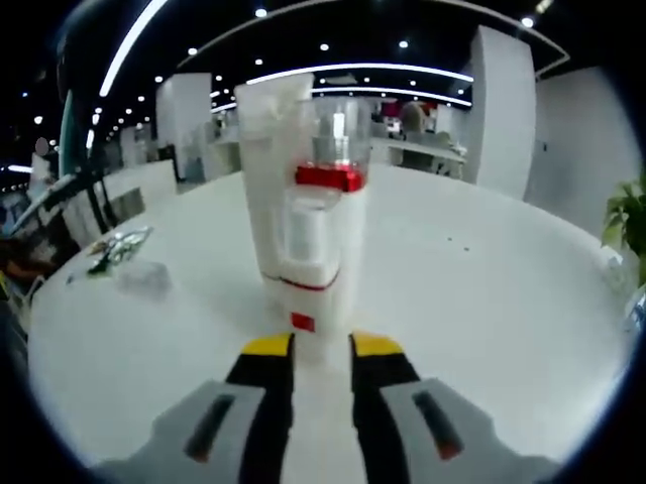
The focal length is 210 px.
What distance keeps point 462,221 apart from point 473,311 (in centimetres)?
27.7

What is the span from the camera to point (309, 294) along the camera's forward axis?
0.330ft

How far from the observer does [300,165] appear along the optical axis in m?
0.108

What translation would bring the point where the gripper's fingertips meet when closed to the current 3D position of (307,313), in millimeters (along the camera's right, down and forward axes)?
(-20, -17, -21)

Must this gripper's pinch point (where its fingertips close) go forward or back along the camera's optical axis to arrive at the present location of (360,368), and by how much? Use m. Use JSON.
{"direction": "back", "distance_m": 0.052}

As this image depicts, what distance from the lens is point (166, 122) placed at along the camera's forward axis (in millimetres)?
2905

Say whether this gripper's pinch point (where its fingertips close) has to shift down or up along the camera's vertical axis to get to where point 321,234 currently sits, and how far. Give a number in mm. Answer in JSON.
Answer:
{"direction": "up", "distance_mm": 58}

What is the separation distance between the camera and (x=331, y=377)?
132mm

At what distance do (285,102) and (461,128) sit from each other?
227.45 inches

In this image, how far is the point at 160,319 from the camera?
16.2 centimetres

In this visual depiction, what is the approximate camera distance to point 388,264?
25.5 centimetres

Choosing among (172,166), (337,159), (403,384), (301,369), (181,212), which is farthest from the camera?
(172,166)

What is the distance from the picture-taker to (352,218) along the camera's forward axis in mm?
109

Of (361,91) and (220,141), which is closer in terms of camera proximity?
(220,141)

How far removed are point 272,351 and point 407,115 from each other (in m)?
3.848

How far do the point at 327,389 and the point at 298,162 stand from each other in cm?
15.1

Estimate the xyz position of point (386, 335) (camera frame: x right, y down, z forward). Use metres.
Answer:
(0.055, 0.083, 0.165)

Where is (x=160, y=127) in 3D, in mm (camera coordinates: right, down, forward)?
(-3426, -2392, 3001)

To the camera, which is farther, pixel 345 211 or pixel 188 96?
pixel 188 96

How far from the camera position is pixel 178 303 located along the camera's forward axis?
18.5cm

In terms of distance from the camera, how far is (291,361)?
0.087 m

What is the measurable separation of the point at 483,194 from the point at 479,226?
0.405m

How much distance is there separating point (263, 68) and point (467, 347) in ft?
18.643

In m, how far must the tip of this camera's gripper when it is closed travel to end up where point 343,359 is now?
0.043

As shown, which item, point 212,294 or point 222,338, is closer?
point 222,338

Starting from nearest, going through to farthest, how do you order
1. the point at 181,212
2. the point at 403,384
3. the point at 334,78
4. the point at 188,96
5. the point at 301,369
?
the point at 403,384 → the point at 301,369 → the point at 181,212 → the point at 188,96 → the point at 334,78

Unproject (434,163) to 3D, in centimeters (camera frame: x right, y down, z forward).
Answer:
(154.0, -105.9, 249.6)
